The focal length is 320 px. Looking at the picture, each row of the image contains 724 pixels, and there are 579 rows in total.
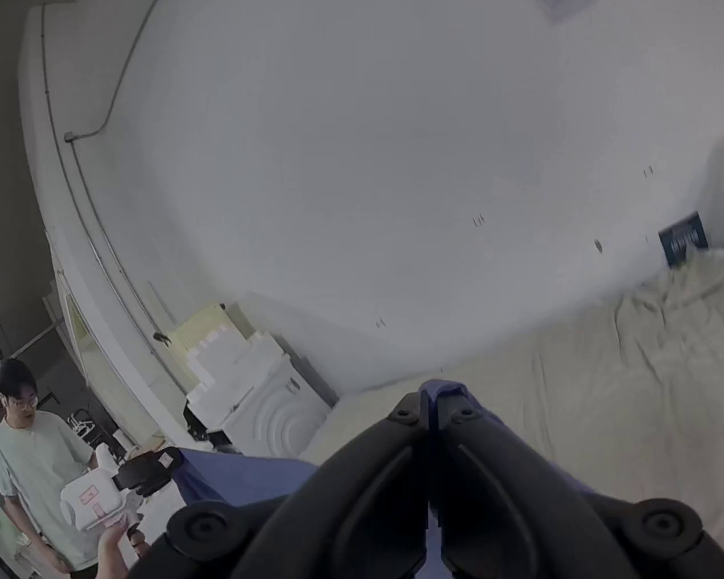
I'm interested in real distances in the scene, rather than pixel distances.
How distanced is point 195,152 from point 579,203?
187.2 cm

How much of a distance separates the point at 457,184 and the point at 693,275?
0.856 metres

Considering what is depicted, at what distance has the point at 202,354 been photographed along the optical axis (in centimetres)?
146.2

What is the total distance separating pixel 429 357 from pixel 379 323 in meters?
0.284

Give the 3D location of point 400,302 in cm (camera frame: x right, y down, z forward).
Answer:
(16.6, 5.7, 139.1)

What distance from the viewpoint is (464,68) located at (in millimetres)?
841

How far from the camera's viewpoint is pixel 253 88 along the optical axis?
123.3 centimetres

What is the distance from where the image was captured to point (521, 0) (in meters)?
0.640

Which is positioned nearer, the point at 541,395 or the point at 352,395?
the point at 541,395

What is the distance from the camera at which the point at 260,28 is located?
1077 mm

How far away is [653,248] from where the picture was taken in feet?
2.596

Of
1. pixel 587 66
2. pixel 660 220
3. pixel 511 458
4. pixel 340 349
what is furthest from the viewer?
pixel 340 349

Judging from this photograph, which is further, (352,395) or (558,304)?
(352,395)

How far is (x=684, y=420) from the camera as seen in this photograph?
0.394 metres

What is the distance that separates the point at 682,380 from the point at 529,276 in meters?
0.672

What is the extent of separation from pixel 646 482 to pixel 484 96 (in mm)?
1130

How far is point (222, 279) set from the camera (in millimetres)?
1962

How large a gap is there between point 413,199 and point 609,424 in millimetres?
957

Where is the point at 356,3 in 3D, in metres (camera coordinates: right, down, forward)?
(-0.080, -1.022, 0.871)

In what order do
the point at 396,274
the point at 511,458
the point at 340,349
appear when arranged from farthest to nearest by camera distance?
the point at 340,349 > the point at 396,274 > the point at 511,458

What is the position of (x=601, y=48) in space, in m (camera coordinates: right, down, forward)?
(0.690, -0.734, 0.598)

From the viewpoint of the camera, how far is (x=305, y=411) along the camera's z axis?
1.686 metres

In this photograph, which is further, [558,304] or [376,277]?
[376,277]
